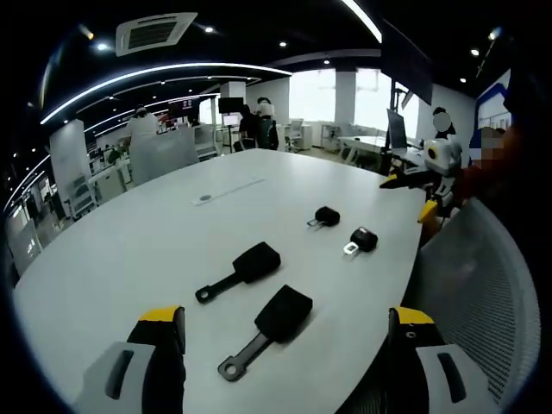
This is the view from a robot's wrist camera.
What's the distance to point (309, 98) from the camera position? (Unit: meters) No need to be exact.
Around 4.16 meters.
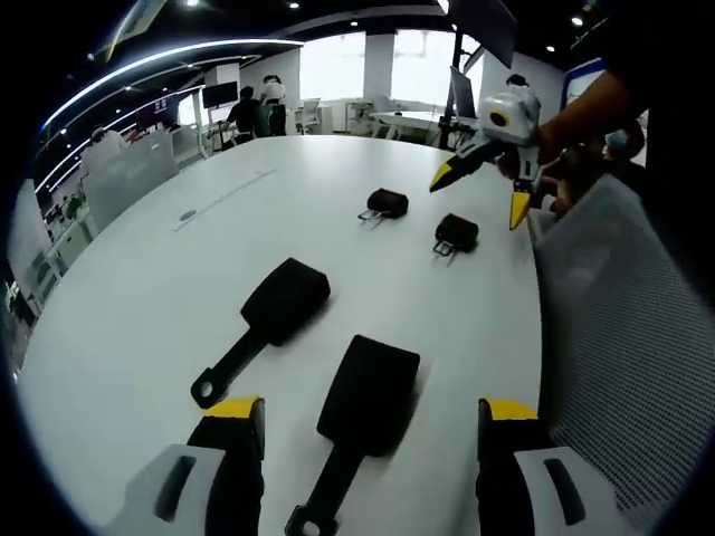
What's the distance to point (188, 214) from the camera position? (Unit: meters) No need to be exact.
Around 0.35 meters.
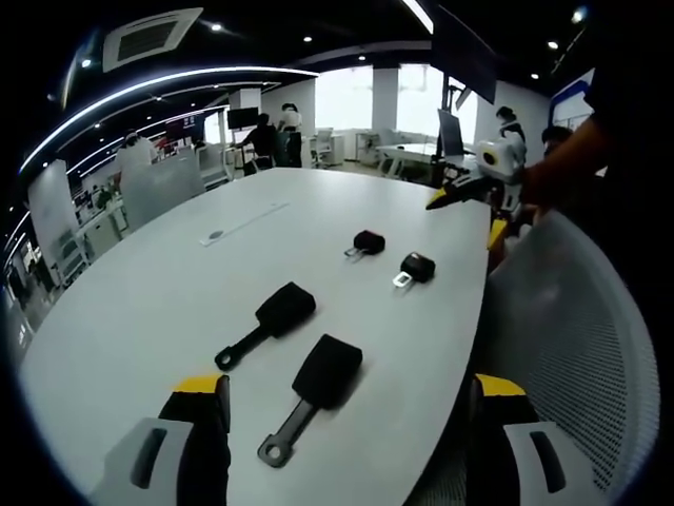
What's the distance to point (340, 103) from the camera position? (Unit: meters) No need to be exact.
Around 4.11 meters.
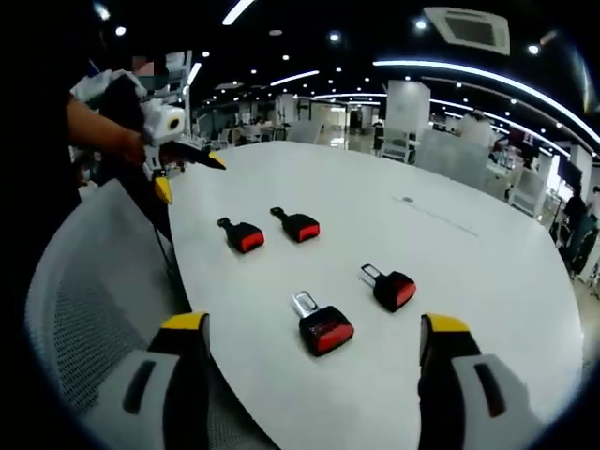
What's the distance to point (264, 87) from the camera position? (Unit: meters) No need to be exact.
Around 5.03 meters.
